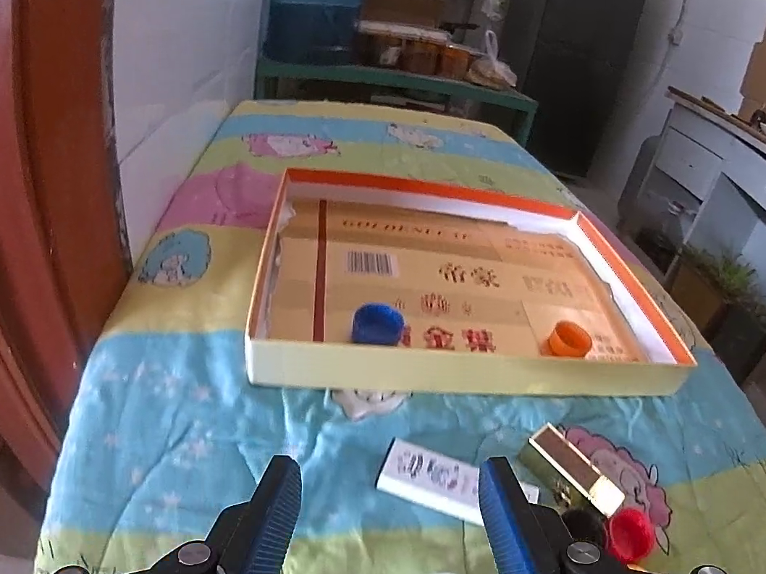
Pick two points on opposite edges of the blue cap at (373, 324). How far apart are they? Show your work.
Actual size ≈ 3.1 cm
Edge pixels: (352, 324), (404, 324)
Apparent size = 404 - 352 = 52 px
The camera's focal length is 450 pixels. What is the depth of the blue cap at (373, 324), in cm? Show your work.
Distance from the camera = focal length * actual size / apparent size = 450 * 3.1 / 52 = 26.8 cm
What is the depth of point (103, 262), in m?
0.244
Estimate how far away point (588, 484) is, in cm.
20.3
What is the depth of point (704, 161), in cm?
114.5
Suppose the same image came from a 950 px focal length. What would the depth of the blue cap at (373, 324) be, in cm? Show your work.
Distance from the camera = focal length * actual size / apparent size = 950 * 3.1 / 52 = 56.6 cm
